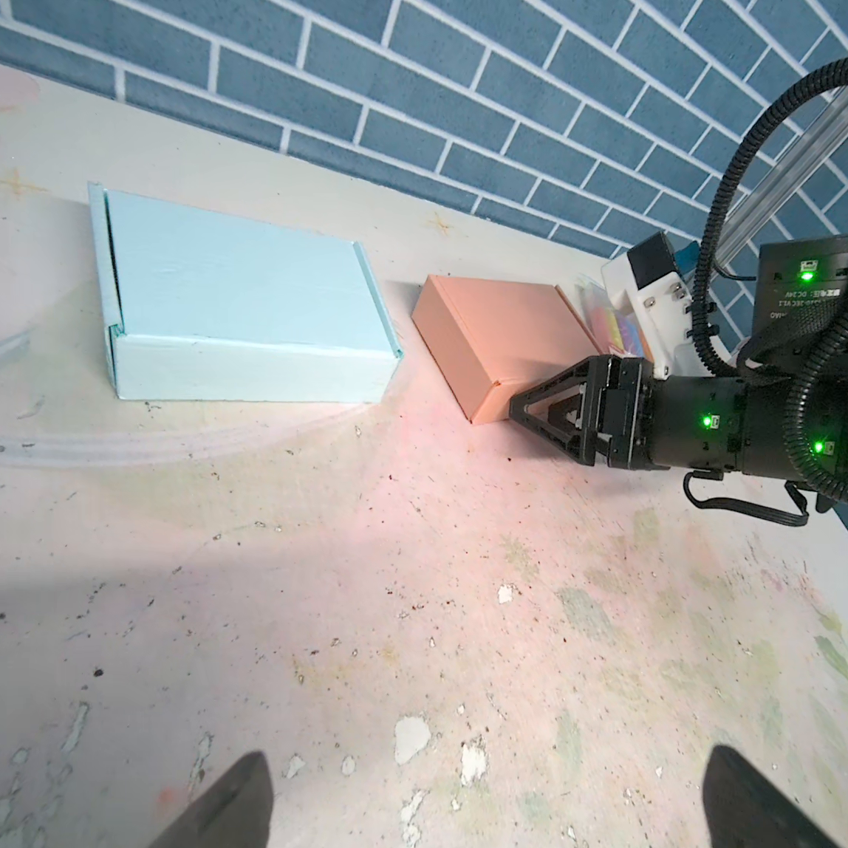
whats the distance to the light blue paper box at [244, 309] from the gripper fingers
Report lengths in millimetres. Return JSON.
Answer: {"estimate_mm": 267}
